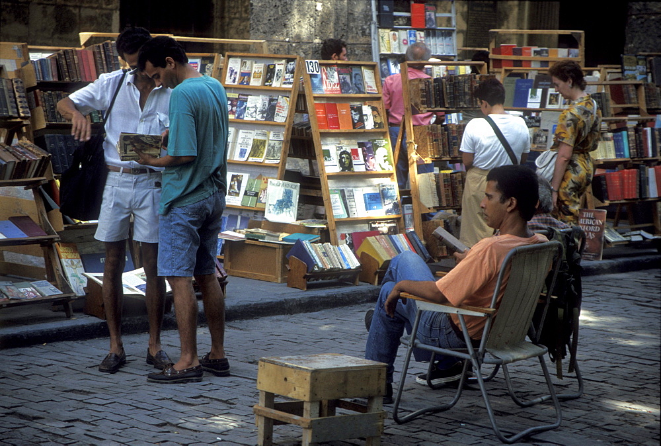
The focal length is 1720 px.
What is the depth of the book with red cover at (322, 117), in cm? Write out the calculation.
Edge pixels: (320, 102), (323, 129)
Physical span ~ 25.7 cm
Apparent span = sqrt((323 - 320)**2 + (129 - 102)**2) = 27 px
Distance from the camera = focal length * physical span / apparent span = 1720 * 25.7 / 27 = 1637.2 cm
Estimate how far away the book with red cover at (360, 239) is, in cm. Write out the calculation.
Edge pixels: (353, 250), (379, 231)
Physical span ~ 30.5 cm
Apparent span = sqrt((379 - 353)**2 + (250 - 231)**2) = 32 px
Distance from the camera = focal length * physical span / apparent span = 1720 * 30.5 / 32 = 1639.4 cm
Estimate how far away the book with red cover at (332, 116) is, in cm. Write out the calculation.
Edge pixels: (330, 103), (334, 129)
Physical span ~ 25.6 cm
Apparent span = sqrt((334 - 330)**2 + (129 - 103)**2) = 26 px
Distance from the camera = focal length * physical span / apparent span = 1720 * 25.6 / 26 = 1693.5 cm
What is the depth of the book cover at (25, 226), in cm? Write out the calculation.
Edge pixels: (8, 218), (46, 234)
Physical span ~ 30.0 cm
Apparent span = sqrt((46 - 8)**2 + (234 - 218)**2) = 41 px
Distance from the camera = focal length * physical span / apparent span = 1720 * 30.0 / 41 = 1258.5 cm
